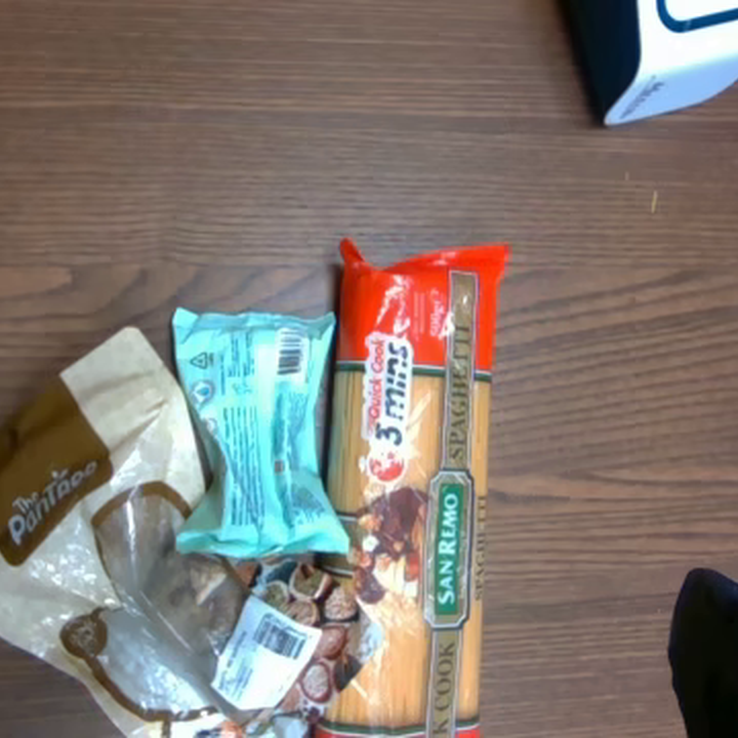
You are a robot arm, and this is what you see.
forward distance from the fingertips along the tool axis to the printed barcode located at (277, 638) (cm) = 15.2
forward distance from the fingertips along the tool axis to the teal packet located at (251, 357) (cm) = 23.5
sideways and up-down TCP shift to the printed barcode located at (277, 638) (cm; count right and down as positive) = [-1.5, 17.5]
the beige pouch offset left or right of the gripper (cm; use signs: + is right) = -12.1
required lateral move for the teal packet = left
